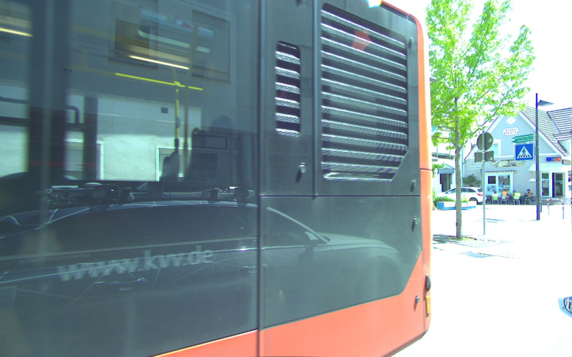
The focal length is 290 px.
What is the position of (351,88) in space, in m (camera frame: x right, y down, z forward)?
(0.41, -0.58, 1.91)

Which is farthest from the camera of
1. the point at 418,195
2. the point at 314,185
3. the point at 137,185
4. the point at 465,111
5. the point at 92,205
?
the point at 465,111

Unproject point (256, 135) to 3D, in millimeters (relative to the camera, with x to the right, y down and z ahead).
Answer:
(-241, -323, 2188)

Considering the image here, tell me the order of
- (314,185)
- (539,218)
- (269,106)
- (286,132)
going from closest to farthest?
(314,185), (286,132), (269,106), (539,218)

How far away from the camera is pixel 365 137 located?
2.09m

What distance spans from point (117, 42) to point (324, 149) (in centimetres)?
113

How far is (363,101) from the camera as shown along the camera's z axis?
6.89 ft

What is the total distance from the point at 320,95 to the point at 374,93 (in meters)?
0.58

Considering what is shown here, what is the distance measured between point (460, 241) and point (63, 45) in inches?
369

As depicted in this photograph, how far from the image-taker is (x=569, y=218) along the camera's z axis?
12865 millimetres

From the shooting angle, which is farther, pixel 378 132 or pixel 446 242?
pixel 446 242

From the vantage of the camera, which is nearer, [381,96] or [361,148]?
[361,148]

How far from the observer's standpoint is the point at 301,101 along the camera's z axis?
1749mm

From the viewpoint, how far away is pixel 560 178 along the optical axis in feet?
85.2

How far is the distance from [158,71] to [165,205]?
2.57m

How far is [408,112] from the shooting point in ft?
7.50

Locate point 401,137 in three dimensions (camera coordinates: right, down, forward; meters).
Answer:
(0.89, -0.33, 2.30)

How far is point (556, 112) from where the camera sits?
3031cm

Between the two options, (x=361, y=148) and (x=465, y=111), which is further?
(x=465, y=111)

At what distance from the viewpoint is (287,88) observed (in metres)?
1.85

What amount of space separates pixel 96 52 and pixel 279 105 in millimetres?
1108

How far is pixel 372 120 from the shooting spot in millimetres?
2098

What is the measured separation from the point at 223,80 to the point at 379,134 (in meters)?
1.23
